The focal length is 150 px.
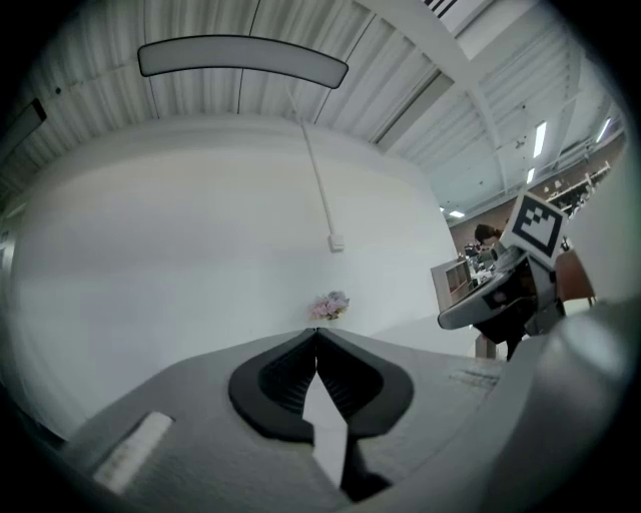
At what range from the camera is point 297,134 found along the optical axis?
3.665 feet

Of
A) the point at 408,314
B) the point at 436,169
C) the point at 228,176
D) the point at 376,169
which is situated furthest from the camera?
the point at 436,169

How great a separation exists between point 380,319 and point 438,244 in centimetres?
127.5

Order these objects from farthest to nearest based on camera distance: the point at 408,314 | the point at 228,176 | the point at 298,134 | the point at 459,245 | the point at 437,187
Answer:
the point at 459,245, the point at 437,187, the point at 298,134, the point at 408,314, the point at 228,176

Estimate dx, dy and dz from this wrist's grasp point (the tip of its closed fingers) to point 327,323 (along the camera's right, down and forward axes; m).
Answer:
(0.031, 0.295, 0.612)

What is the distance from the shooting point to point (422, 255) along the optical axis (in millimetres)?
1255

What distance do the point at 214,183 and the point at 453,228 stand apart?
25.535ft

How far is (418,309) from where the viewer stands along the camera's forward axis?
1.033 metres

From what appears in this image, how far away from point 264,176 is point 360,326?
41.95 inches

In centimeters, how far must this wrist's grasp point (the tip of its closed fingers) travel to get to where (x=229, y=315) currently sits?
65.0

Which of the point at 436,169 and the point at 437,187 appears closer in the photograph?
the point at 436,169

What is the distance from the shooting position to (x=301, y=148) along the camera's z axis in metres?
1.070

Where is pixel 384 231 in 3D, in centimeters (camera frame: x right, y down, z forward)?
(50.5, -17.4, 112.0)

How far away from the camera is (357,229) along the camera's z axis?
3.305 feet

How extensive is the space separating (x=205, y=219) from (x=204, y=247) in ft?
0.501

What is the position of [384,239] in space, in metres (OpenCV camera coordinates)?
(0.491, -0.108, 1.092)

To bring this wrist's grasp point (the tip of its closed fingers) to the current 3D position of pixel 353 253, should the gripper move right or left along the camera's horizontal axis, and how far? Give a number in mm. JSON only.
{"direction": "right", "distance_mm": 203}

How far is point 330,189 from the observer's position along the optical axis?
1.030m

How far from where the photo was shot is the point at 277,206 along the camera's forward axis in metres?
0.830

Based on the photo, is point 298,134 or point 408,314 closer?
point 408,314

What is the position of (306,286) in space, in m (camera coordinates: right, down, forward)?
(-0.063, 0.163, 0.757)

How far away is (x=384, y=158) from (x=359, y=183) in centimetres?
82.9

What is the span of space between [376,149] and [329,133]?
670 millimetres

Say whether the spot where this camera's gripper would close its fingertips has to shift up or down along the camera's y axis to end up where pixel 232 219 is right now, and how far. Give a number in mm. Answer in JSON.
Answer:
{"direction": "up", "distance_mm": 230}

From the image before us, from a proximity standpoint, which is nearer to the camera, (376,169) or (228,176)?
(228,176)

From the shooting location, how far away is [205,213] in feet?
2.163

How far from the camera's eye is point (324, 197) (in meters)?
0.979
